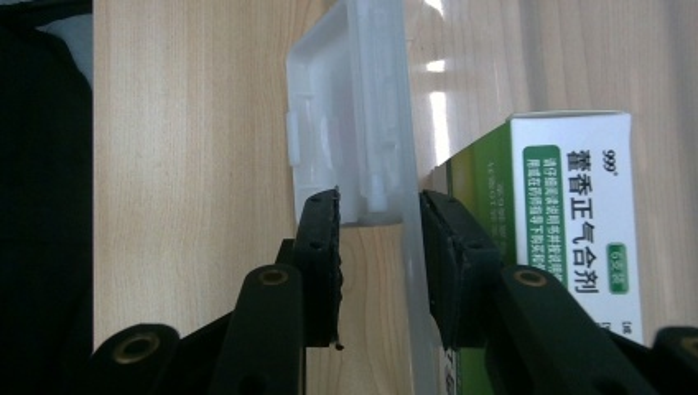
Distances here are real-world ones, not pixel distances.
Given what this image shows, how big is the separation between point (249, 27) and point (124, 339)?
176 millimetres

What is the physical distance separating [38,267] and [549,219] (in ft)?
0.949

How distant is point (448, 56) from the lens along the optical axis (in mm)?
185

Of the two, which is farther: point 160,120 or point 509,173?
point 160,120

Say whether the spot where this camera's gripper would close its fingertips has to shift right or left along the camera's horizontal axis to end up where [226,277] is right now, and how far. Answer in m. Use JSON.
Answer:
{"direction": "left", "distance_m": 0.071}

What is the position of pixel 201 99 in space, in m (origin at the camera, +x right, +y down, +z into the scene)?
(-0.077, -0.052, 0.188)

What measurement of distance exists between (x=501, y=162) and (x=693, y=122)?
0.523 ft

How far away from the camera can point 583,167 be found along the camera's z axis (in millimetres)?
83

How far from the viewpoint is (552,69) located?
0.597 ft

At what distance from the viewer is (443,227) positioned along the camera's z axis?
8.0 centimetres

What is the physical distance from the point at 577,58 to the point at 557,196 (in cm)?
13.9

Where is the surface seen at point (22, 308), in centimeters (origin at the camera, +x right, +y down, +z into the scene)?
(-20.8, 7.1, 22.7)

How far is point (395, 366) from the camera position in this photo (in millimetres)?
174

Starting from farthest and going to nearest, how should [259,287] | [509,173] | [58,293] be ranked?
[58,293]
[509,173]
[259,287]

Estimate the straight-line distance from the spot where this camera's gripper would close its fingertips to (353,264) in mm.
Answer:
72

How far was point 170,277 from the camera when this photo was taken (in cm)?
18.2

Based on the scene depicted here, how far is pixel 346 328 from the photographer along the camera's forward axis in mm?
177

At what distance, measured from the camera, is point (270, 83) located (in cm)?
18.7

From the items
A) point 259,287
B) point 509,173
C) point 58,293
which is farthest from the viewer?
point 58,293

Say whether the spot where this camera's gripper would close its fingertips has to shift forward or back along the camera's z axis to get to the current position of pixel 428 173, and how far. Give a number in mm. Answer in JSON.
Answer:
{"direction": "forward", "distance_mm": 69}

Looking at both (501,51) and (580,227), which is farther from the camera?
(501,51)

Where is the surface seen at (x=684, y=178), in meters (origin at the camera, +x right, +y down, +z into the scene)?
(0.165, -0.009, 0.175)

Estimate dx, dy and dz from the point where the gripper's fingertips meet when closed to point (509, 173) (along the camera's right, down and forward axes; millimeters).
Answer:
(31, -12, -25)

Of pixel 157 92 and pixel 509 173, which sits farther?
pixel 157 92

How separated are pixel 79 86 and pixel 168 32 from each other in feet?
0.348

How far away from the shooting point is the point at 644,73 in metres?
0.180

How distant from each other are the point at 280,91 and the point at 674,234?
0.208m
